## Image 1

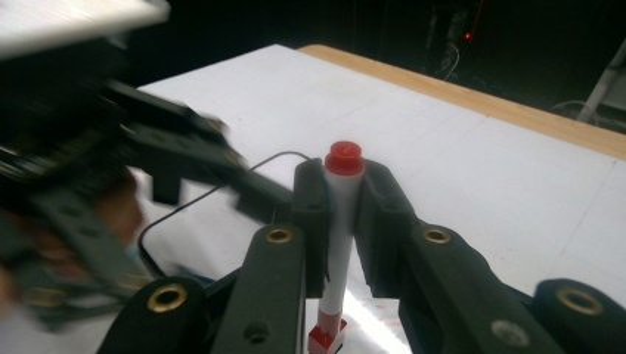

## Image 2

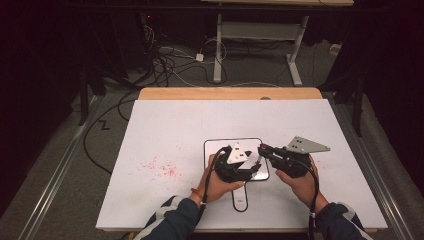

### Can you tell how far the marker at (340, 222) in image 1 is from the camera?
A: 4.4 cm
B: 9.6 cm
B

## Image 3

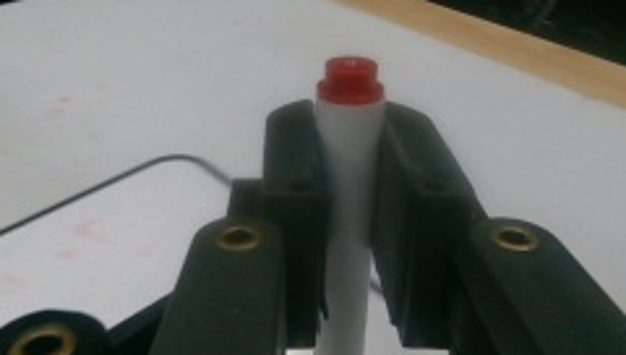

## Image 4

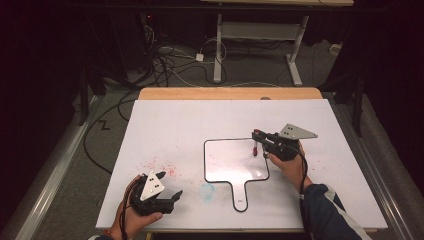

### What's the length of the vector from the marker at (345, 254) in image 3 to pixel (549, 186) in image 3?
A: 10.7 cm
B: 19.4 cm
B

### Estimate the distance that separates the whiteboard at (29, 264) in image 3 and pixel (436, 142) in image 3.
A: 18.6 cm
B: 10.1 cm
A

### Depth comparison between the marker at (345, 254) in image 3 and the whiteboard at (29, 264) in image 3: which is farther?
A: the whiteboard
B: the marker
A

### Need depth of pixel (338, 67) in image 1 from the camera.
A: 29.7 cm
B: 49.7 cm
B

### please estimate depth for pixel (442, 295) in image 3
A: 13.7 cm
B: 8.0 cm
B

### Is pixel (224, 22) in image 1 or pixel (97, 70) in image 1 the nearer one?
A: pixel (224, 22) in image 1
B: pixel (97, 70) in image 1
B

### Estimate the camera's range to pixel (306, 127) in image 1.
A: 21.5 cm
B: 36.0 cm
B

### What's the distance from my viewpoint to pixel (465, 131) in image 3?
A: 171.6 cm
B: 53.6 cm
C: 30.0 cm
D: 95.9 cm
C

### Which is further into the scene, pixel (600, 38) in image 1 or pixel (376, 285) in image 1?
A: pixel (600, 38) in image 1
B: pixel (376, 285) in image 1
A

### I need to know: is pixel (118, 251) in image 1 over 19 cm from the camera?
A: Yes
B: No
B

